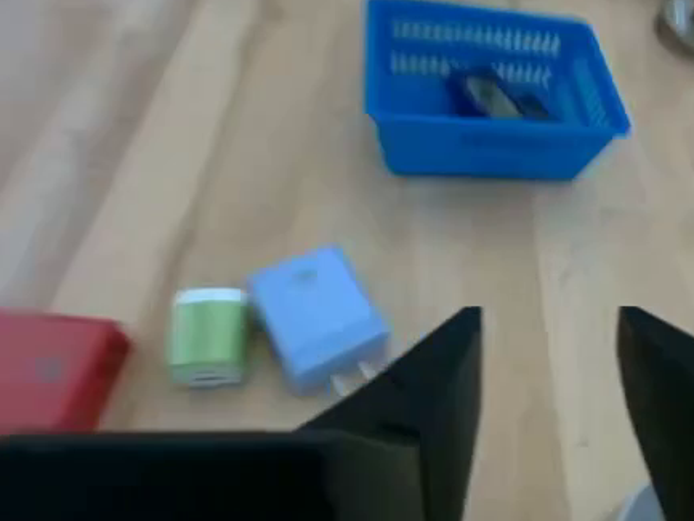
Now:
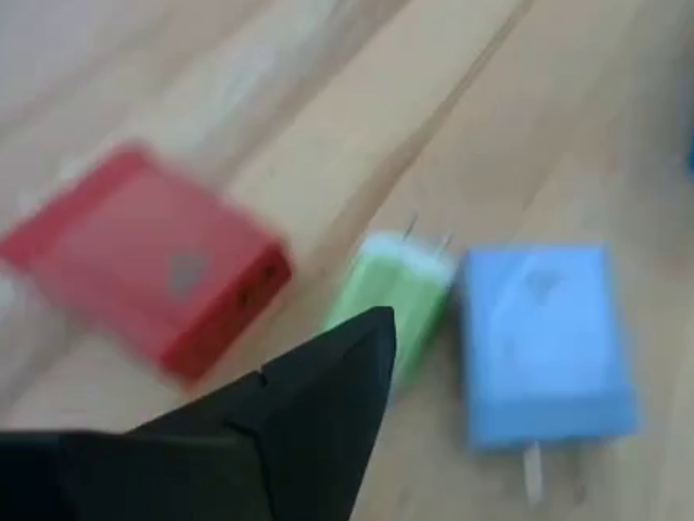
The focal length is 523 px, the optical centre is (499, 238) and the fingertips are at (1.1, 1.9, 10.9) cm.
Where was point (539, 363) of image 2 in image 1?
[314, 320]
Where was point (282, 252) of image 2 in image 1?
[116, 330]
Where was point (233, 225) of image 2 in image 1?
[67, 323]
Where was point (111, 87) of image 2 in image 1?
out of view
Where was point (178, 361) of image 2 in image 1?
[74, 423]
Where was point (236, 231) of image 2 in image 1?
[77, 328]
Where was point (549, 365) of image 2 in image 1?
[321, 319]
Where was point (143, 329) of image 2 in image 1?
[38, 412]
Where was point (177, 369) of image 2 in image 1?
[74, 430]
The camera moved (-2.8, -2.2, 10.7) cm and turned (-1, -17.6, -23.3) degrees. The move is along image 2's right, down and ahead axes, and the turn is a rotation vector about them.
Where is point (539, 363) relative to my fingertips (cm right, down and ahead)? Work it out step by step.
Same point in image 1: (314, 320)
Lens distortion: small
Corrected for the turn = (314, 320) rotated by (1, 17.6, 23.3) degrees = (464, 262)
Shift in y = 262 - 363 = -101 px
Pixels from centre = 262 - 238 = 24 px
Depth = (focal length · move down - pixels from centre · move ahead) / shift = (523 · (-2.2) - 24 · 10.7) / (-101) = (-1150.6 - 256.8) / (-101) = -1407.4 / (-101) = 13.9 cm
Right of the camera = (x - centre x) · depth / focal length = (539 - 499) · 13.9 / 523 = 1.1 cm
Down from the camera = (y - centre y) · depth / focal length = (363 - 238) · 13.9 / 523 = 3.3 cm
From the fingertips = (right, down, depth) - fingertips = (1.1, 3.3, 13.9) - (1.1, 1.9, 10.9) = (0.0, 1.4, 3.0) cm
Between the fingers? no
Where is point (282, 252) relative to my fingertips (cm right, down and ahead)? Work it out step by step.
Same point in image 1: (116, 330)
Lens distortion: small
Corrected for the turn = (116, 330) rotated by (1, 17.6, 23.3) degrees = (317, 202)
Shift in y = 202 - 252 = -50 px
Pixels from centre = 202 - 238 = -36 px
Depth = (focal length · move down - pixels from centre · move ahead) / shift = (523 · (-2.2) - (-36) · 10.7) / (-50) = (-1150.6 - (-385.2)) / (-50) = -765.4 / (-50) = 15.3 cm
Right of the camera = (x - centre x) · depth / focal length = (282 - 499) · 15.3 / 523 = -6.3 cm
Down from the camera = (y - centre y) · depth / focal length = (252 - 238) · 15.3 / 523 = 0.4 cm
From the fingertips = (right, down, depth) - fingertips = (-6.3, 0.4, 15.3) - (1.1, 1.9, 10.9) = (-7.4, -1.5, 4.4) cm
Between the fingers? no
